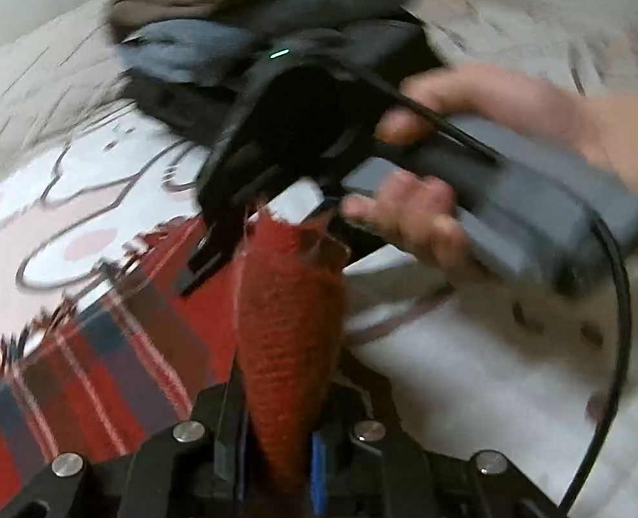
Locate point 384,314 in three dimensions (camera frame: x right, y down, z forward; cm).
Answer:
(4.2, 3.5, 24.9)

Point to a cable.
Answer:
(622, 342)

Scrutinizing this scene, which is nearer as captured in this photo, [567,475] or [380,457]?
[380,457]

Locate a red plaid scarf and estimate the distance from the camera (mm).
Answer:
(98, 374), 217 mm

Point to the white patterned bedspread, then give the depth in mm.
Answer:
(504, 381), 201 mm

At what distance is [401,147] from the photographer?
151 mm

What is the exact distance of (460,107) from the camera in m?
0.150

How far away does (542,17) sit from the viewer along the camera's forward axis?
0.709m

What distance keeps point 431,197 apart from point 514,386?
0.447 ft

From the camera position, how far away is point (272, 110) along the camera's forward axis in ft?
0.535

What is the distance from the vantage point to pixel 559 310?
0.223 m

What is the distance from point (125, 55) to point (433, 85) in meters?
0.425

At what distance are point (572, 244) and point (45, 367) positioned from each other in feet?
0.989

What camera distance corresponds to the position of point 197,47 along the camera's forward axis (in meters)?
0.280

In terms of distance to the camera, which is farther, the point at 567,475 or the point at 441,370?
the point at 441,370

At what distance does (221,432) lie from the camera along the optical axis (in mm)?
78

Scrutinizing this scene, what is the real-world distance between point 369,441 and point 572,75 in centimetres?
65.3

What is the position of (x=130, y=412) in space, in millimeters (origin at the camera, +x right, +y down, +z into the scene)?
(-107, 90, 198)

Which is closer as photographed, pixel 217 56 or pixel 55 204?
pixel 217 56

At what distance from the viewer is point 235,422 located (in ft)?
0.268
